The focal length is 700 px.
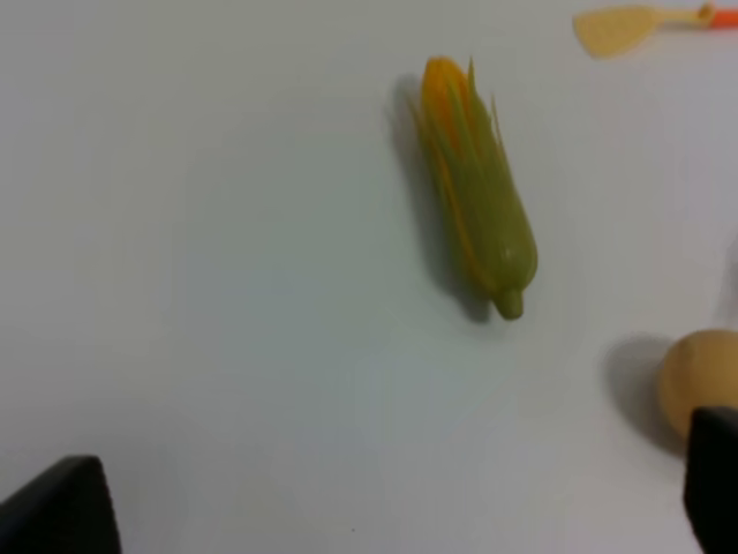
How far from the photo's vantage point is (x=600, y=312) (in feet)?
1.425

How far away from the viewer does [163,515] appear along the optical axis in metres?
0.356

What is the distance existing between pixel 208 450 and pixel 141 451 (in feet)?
0.113

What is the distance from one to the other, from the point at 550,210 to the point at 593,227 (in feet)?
0.098

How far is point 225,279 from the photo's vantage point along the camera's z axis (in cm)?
43.0

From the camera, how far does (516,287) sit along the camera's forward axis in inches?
15.48

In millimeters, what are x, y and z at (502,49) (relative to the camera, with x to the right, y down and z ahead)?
(101, -186, 564)

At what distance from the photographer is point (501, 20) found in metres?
0.585

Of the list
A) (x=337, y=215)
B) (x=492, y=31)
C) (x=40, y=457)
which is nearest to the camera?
(x=40, y=457)

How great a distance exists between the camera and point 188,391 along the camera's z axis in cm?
39.1

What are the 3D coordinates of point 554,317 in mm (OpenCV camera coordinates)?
(110, 23, 431)

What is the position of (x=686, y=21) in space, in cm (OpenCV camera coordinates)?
(25.8, -21.5, 58.6)

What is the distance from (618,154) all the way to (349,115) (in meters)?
0.196

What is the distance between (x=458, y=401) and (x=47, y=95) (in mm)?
357

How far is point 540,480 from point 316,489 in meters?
0.121

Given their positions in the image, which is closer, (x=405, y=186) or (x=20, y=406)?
(x=20, y=406)

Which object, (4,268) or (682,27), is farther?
(682,27)

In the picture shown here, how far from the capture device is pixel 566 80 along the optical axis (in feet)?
1.795

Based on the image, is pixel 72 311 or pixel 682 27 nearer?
pixel 72 311

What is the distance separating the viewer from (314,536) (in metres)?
0.358

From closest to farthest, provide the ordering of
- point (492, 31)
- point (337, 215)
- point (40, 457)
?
point (40, 457) → point (337, 215) → point (492, 31)

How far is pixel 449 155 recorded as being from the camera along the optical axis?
0.451 metres

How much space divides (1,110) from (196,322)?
222mm
